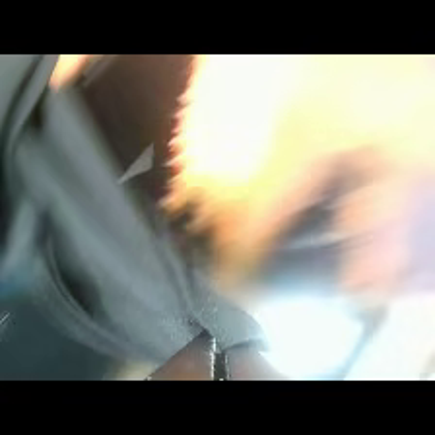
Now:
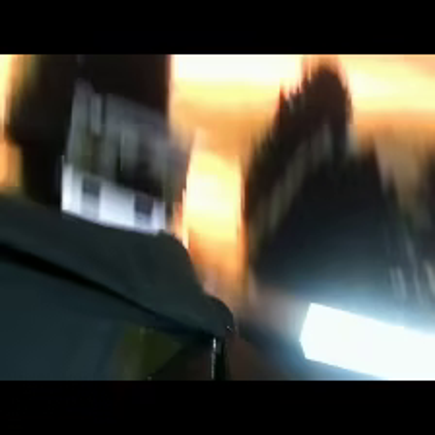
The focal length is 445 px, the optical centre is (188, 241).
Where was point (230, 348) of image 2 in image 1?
on the gripper
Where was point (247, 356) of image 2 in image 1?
on the gripper
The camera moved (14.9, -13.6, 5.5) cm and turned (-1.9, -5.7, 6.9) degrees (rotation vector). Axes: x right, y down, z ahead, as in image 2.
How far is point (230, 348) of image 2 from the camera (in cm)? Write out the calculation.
In image 1: it moves with the camera, so can't triangulate
Estimated depth ≈ 13.8 cm
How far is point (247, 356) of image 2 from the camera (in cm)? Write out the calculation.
In image 1: it moves with the camera, so can't triangulate
Estimated depth ≈ 13.1 cm
